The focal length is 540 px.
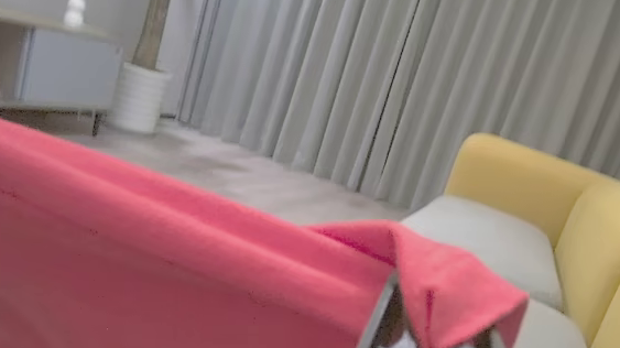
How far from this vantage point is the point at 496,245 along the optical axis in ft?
5.581

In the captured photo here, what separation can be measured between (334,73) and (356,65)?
0.153m

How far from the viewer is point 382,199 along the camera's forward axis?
353.4 cm

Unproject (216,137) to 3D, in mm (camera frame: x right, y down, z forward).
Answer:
(-611, -238, 3934)

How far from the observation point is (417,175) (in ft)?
11.325

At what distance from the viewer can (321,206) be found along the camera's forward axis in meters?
2.973

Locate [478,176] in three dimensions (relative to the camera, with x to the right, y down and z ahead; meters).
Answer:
(0.799, 0.006, 2.516)

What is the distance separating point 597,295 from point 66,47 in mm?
2368

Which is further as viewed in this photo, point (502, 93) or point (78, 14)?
point (502, 93)

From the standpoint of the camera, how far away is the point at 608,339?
1086 millimetres

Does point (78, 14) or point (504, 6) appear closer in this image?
point (78, 14)

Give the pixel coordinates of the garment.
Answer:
(50, 292)

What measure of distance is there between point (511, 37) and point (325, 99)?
1.231m

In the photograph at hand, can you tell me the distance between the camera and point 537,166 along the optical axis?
237.9 cm

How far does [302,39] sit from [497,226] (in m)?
2.132

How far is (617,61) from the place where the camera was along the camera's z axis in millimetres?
2991

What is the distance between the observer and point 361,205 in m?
3.231
